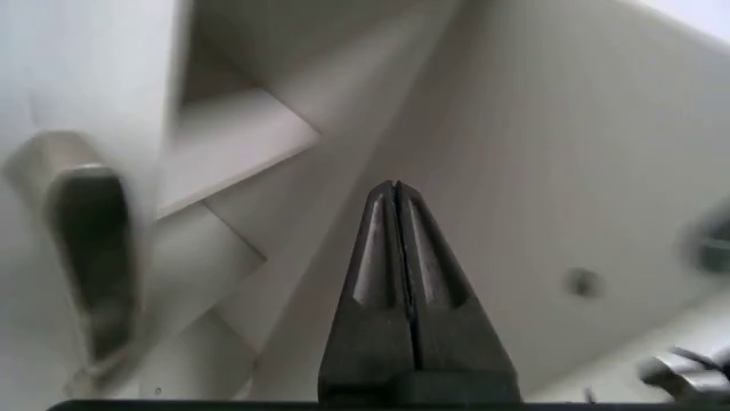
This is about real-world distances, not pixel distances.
What's the spatial distance between the point at x=205, y=90 and the point at x=238, y=111? Answer in a sentence. -> The direct distance between the point at x=205, y=90 and the point at x=238, y=111 works out to 3.8 cm.
How far does the point at x=205, y=90 lie from the point of view of this shot? Answer in a sentence. -> From where the picture was taken, the point at x=205, y=90 is about 38.8 cm away.
distance camera the point at x=238, y=111
Answer in a sentence. -> The point at x=238, y=111 has a depth from the camera of 39.8 cm.
